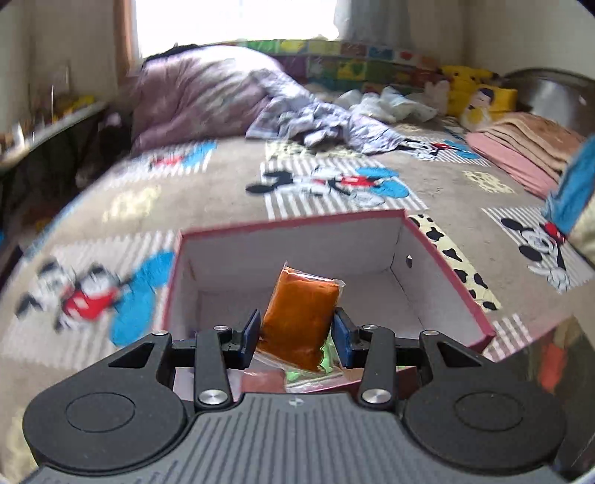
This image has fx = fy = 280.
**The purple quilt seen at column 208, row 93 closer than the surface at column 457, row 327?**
no

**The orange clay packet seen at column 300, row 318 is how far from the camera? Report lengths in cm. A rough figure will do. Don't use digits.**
fourteen centimetres

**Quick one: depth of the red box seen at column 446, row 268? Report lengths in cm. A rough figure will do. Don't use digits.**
twenty-six centimetres

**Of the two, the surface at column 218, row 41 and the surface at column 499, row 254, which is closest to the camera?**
the surface at column 499, row 254

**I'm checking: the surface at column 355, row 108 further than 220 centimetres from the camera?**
no

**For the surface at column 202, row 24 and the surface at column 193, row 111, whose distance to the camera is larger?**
the surface at column 202, row 24

